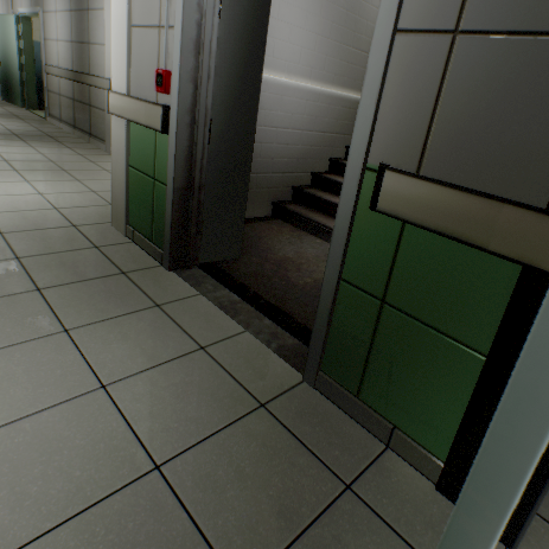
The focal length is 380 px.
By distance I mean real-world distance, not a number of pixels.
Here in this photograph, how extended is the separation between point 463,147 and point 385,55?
448mm

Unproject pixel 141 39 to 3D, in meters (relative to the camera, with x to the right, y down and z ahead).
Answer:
(-0.92, -1.64, 2.58)

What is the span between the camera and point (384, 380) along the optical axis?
1.63 metres

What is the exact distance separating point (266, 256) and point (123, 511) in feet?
7.38

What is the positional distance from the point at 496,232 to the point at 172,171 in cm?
206

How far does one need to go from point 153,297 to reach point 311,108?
2896 millimetres

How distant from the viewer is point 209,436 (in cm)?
163

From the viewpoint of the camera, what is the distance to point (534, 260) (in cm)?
106

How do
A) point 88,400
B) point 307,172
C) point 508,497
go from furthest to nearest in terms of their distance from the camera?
point 307,172, point 88,400, point 508,497

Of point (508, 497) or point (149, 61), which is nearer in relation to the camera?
point (508, 497)

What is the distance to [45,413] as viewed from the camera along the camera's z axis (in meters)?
1.65

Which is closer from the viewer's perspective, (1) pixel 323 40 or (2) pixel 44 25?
(1) pixel 323 40

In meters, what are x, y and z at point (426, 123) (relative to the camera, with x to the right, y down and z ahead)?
(0.54, -0.53, 1.26)

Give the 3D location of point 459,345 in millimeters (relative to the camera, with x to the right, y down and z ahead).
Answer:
(673, 252, 1350)

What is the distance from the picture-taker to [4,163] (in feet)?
16.0

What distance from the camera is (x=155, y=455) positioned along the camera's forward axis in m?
1.53

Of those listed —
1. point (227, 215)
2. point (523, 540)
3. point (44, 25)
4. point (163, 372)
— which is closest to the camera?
point (523, 540)

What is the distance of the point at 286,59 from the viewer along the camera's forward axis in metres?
3.68

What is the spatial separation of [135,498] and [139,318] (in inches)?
42.8

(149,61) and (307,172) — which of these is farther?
(307,172)

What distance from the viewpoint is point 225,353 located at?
210cm

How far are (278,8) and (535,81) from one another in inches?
125

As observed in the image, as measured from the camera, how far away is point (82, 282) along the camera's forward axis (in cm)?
257
